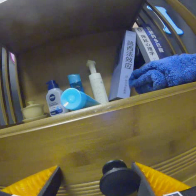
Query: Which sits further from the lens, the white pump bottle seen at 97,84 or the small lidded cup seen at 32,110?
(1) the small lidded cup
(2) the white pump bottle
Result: 2
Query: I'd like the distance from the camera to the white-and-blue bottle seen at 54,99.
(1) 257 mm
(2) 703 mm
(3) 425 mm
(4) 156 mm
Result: 3
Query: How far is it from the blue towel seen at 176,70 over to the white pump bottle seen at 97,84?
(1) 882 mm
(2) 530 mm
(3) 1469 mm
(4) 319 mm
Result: 4
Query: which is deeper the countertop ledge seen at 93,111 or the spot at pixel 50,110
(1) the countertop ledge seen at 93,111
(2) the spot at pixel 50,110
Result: 2
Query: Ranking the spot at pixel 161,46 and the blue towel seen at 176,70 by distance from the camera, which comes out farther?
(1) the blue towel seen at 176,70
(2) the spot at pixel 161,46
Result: 2
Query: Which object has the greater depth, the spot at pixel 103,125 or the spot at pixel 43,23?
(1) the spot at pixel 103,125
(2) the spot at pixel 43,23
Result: 2
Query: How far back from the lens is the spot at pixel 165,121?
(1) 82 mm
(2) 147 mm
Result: 2
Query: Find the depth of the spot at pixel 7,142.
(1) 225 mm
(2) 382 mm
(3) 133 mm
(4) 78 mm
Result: 3
